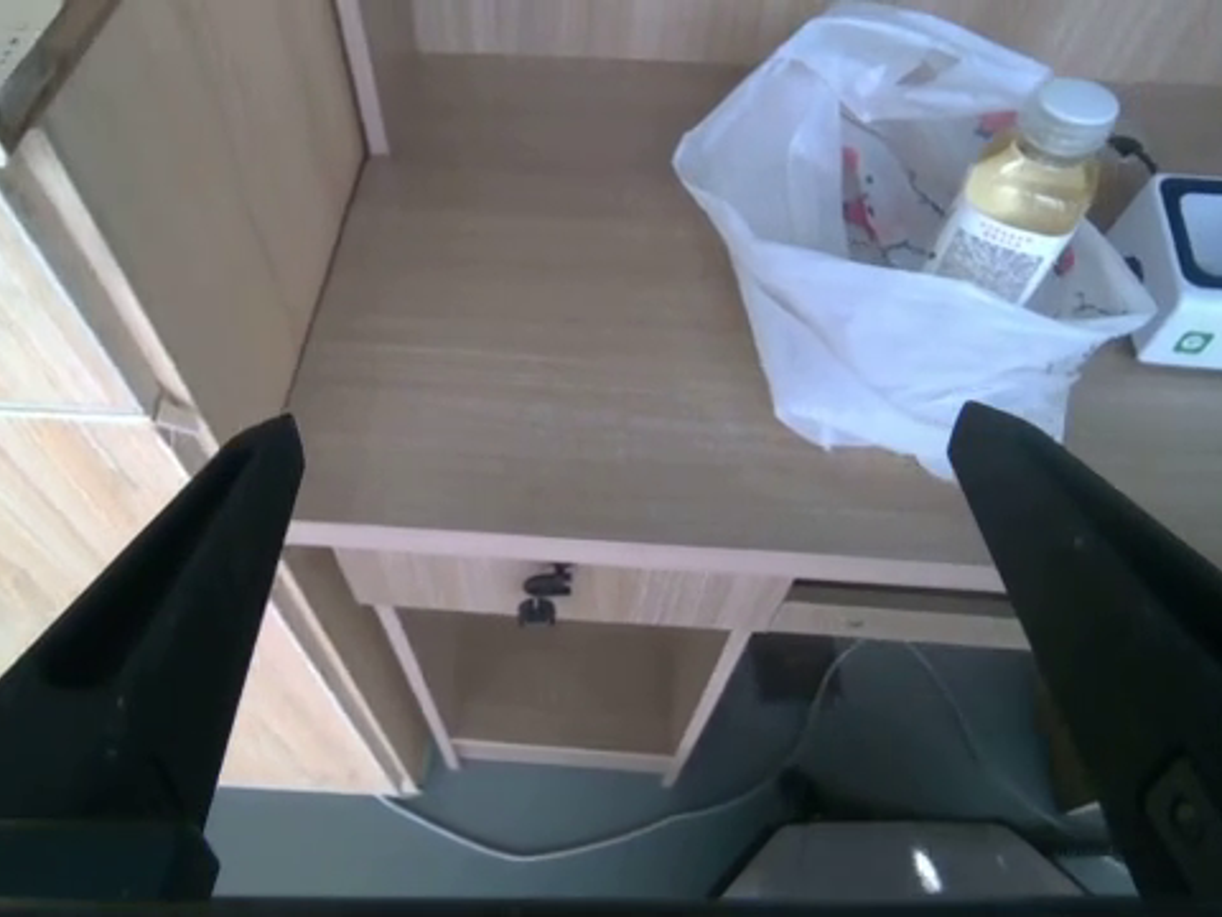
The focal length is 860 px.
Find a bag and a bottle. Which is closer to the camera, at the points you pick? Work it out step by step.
Bag: at (826, 161), depth ≈ 58.3 cm
Bottle: at (1034, 174), depth ≈ 40.9 cm
Compare the depths: 40.9 < 58.3
Closer: bottle
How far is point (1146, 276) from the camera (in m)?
0.517
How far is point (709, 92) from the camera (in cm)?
68.5
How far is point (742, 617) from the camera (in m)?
0.561
